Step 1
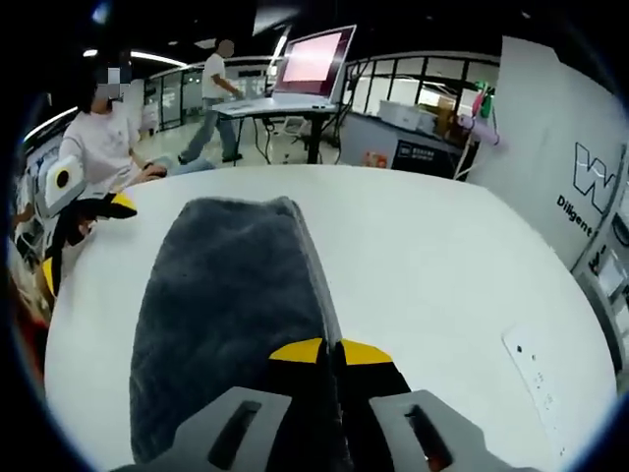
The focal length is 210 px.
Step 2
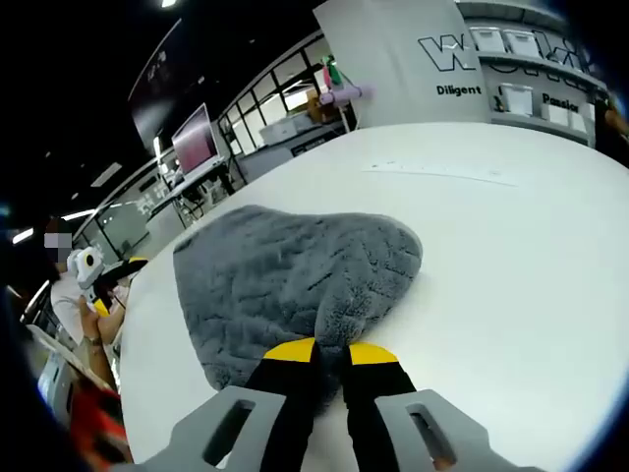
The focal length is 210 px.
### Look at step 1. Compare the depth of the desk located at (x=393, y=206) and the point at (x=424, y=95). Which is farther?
The point at (x=424, y=95)

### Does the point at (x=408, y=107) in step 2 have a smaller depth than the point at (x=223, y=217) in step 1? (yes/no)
No

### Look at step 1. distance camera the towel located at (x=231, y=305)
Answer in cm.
14.1 cm

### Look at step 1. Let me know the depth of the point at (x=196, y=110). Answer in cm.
403.8 cm

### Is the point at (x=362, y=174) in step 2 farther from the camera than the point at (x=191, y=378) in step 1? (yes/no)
Yes

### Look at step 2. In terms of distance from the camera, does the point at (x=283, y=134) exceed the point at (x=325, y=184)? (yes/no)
Yes

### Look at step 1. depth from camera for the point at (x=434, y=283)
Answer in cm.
21.4 cm

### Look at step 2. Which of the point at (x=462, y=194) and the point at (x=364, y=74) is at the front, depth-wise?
The point at (x=462, y=194)

